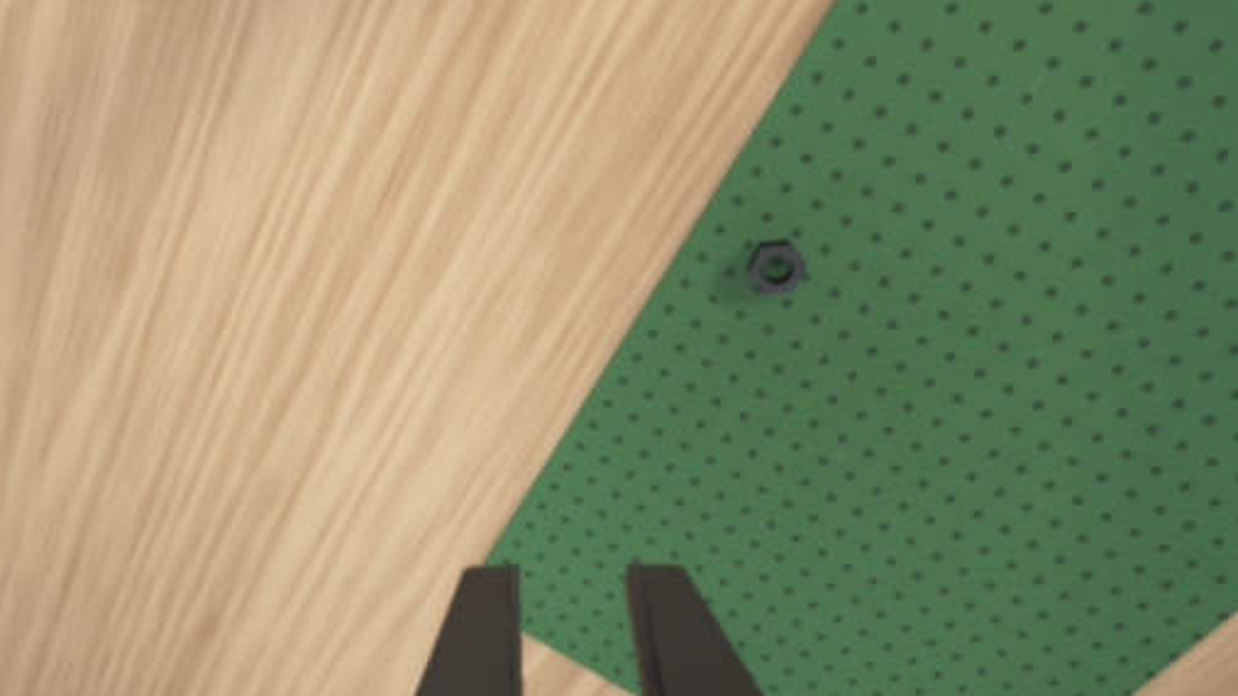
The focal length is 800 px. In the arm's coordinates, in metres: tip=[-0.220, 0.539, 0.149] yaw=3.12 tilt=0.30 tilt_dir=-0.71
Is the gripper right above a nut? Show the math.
Nut: pixel (787, 277)
Spot straight below the gripper: (656, 205)
Gap right in the picture ≈ 0.055 m
Gap up in the picture ≈ -0.025 m
Picture right, in the arm's axes = (cos(yaw), sin(yaw)) = (cos(3.12), sin(3.12)) = (-1.000, 0.022)
Picture up, in the arm's axes = (-sin(yaw), cos(yaw)) = (-0.022, -1.000)
Move = gap right × picture right + gap up × picture up = 0.055 × (-1.000, 0.022) + (-0.025) × (-0.022, -1.000) = (-0.054, 0.026) m
Goal = tip + move = (-0.220, 0.539) + (-0.054, 0.026) = (-0.274, 0.565) m
Length of the move = √((-0.054)² + 0.026²) = 0.060 m
Lined up (within 0.02 m)? 0.060 ≥ 0.02, so no
